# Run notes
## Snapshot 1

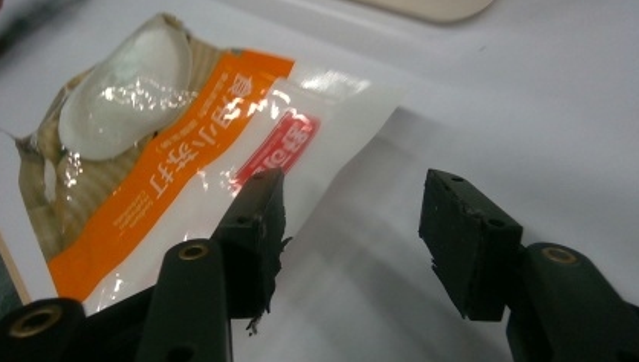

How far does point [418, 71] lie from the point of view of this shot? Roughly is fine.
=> 0.16 m
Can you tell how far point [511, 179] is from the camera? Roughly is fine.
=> 0.13 m
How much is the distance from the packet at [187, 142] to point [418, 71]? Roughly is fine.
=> 0.12 m
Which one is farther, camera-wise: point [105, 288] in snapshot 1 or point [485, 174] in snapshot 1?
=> point [105, 288] in snapshot 1
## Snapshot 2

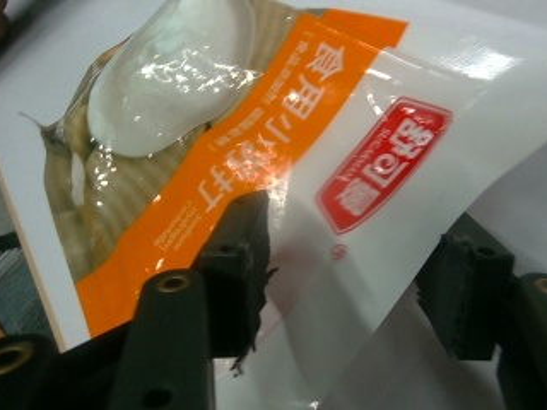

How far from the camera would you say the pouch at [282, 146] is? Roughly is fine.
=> 0.14 m
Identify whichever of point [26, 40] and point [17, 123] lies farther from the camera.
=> point [26, 40]
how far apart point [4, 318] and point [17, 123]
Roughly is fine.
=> 0.15 m
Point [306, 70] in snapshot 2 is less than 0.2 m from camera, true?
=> yes
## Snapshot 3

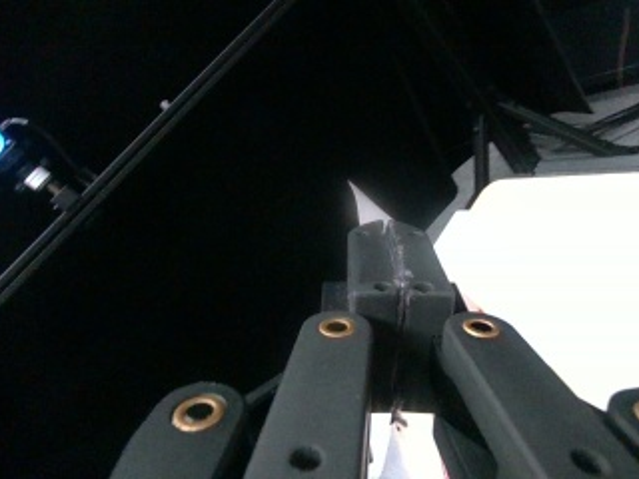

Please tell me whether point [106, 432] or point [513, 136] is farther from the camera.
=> point [513, 136]
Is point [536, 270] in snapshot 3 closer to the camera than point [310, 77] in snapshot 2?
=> no
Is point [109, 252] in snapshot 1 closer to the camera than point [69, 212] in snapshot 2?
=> yes
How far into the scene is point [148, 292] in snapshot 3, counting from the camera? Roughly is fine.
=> 1.06 m
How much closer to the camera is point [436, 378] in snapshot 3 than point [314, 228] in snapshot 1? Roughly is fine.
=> 0.06 m
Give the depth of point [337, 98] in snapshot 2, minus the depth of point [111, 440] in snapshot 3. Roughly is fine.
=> -0.95 m
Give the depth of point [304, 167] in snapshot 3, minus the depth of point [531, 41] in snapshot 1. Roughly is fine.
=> 1.07 m
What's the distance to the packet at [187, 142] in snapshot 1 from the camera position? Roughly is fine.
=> 0.17 m
